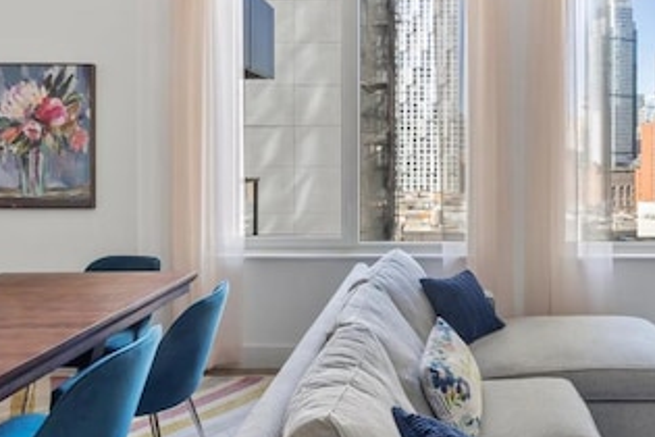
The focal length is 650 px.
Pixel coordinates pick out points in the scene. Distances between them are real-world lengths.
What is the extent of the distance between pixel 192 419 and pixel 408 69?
219 centimetres

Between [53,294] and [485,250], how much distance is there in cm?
215

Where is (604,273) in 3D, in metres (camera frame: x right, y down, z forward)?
(1.60, 0.32, 3.63)

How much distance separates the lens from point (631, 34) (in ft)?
11.9

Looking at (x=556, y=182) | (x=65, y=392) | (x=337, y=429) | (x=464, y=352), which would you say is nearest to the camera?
(x=337, y=429)

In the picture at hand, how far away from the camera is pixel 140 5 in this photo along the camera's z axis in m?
3.92

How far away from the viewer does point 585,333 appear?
2941mm

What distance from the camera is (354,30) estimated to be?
3941 mm

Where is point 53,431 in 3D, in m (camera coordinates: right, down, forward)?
(-0.67, 0.52, 1.82)

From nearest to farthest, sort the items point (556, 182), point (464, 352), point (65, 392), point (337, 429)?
point (337, 429) → point (65, 392) → point (464, 352) → point (556, 182)

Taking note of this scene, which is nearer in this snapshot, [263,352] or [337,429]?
[337,429]

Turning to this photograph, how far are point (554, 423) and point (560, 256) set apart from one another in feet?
5.48

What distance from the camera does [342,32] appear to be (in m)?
3.97

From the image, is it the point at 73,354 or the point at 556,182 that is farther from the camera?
the point at 556,182

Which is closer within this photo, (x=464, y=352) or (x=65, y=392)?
(x=65, y=392)

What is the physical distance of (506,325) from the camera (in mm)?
3179

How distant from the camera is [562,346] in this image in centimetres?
281

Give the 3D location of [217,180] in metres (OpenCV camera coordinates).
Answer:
(-0.62, -0.24, 3.92)

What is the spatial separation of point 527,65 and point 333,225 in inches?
60.6

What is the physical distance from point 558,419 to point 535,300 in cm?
161

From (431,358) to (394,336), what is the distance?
143mm

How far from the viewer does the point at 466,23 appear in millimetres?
3610

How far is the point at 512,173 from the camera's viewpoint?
3.71 metres
